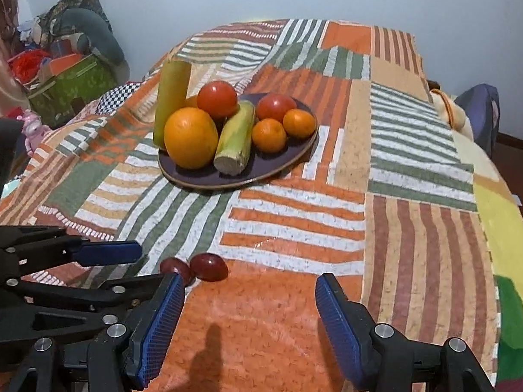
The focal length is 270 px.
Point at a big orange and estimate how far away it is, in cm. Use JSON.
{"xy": [190, 134], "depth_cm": 25.1}
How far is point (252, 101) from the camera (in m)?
0.354
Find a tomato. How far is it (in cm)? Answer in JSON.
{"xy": [216, 97], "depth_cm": 27.1}
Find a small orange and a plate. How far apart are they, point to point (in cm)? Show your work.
Small orange: at (299, 124), depth ≈ 26.0 cm
Plate: at (261, 165), depth ≈ 27.4 cm
Offset across the image ≈ 5.7 cm
Depth offset = 27.4 − 26.0 = 1.4 cm
Total distance = √(offset across the image² + depth offset²) = √(5.7² + 1.4²) = 5.9 cm
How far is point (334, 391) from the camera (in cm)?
12.3
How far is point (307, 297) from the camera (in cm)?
16.9
